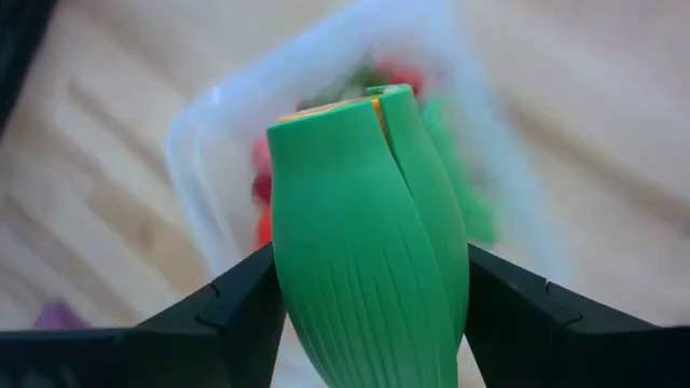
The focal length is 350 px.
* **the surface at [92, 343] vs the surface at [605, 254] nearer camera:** the surface at [92, 343]
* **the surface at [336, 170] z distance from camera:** 6.9 cm
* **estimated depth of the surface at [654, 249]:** 19.8 cm
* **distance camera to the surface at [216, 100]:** 26.8 cm
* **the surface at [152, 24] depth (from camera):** 27.8 cm
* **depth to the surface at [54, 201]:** 32.0 cm
